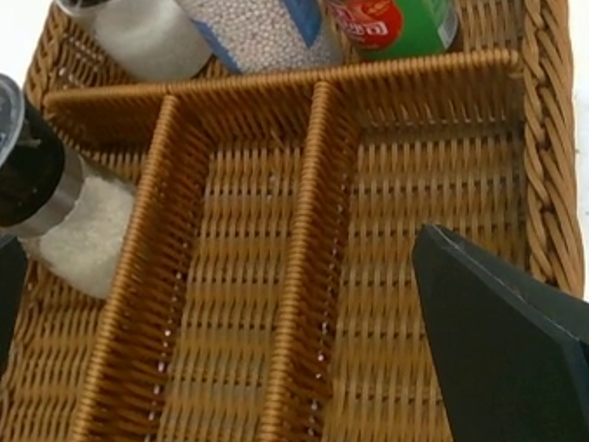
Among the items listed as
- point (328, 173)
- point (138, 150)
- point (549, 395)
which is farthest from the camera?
point (138, 150)

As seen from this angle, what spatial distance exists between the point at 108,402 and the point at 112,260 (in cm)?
7.1

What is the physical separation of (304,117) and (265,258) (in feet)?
0.242

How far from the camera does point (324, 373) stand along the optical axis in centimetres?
30.9

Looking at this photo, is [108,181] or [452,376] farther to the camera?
[108,181]

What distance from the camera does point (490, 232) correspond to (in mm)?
313

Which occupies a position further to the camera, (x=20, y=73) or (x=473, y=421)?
(x=20, y=73)

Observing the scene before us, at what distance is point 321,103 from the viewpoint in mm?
309

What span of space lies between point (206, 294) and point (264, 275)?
0.032 metres

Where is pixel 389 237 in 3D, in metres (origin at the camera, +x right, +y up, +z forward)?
(0.044, -0.007, 0.328)

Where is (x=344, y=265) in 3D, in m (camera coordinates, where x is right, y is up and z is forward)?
(0.023, -0.020, 0.330)

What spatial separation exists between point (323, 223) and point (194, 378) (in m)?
0.102

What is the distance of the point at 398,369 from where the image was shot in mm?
305

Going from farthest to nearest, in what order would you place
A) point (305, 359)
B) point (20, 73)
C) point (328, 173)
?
point (20, 73) > point (328, 173) > point (305, 359)

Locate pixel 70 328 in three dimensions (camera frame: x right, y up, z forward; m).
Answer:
(-0.124, -0.059, 0.378)

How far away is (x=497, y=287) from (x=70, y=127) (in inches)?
13.45

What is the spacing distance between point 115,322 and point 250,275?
73 mm

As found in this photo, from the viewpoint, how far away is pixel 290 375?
273 millimetres

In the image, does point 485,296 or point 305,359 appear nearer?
point 485,296

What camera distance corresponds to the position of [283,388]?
0.874 feet

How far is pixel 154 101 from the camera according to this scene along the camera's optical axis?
1.169 feet

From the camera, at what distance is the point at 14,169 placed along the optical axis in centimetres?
26.4

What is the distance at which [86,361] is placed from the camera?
0.367 meters
